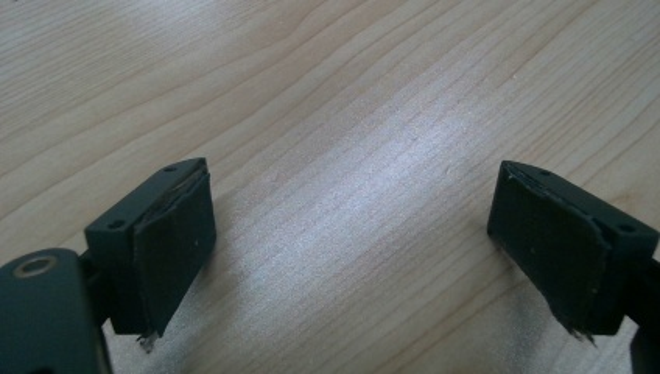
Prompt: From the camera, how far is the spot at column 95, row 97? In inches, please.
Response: 4.7 inches

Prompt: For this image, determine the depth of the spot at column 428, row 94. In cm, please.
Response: 12.4 centimeters

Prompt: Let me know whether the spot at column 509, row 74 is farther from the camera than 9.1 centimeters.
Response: yes

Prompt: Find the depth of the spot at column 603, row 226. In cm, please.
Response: 6.3 centimeters

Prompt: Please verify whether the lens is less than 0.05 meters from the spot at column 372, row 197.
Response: no

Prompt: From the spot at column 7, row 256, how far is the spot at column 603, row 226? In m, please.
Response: 0.149 meters

